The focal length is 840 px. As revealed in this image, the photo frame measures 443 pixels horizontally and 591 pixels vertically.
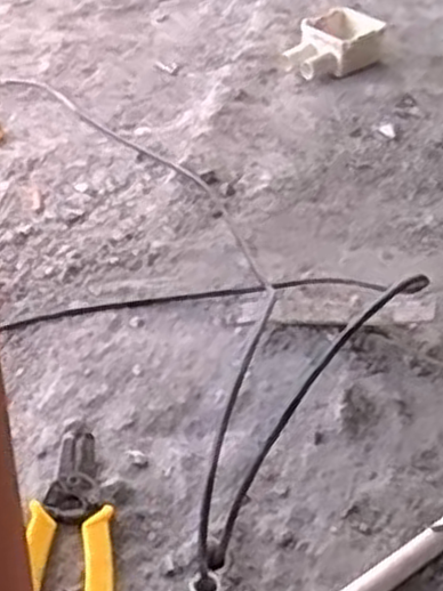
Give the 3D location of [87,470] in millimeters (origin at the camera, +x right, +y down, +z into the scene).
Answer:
(-98, 128, 607)

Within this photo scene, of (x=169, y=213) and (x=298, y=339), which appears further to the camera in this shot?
(x=169, y=213)

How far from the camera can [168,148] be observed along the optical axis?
3.250 ft

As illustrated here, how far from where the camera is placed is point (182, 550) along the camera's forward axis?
0.564m

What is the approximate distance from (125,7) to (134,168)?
567 mm

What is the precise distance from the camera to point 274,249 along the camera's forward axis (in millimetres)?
824

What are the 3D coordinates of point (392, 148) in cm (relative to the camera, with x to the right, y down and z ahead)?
(18.7, -16.3, 96.3)

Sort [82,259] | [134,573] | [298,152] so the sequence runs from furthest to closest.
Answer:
[298,152]
[82,259]
[134,573]

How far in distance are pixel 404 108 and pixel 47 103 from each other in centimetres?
46.2

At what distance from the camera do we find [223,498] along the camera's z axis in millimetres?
600

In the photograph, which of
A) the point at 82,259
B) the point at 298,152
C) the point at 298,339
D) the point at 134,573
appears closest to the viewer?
the point at 134,573

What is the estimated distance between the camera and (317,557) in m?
0.569

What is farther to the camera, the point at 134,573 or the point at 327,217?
the point at 327,217

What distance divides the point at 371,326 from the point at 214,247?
18.4 centimetres

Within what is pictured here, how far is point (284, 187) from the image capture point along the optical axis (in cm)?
90.7

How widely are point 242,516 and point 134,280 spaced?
268 mm

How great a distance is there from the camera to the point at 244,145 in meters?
0.975

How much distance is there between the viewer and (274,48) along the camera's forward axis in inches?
45.93

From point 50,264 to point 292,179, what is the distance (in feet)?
0.913

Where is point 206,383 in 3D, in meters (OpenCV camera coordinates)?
(-0.014, 0.072, 0.687)

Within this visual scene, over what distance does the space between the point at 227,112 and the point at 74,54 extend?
0.337 metres

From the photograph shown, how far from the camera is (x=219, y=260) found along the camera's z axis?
31.69 inches

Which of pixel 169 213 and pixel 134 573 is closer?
pixel 134 573
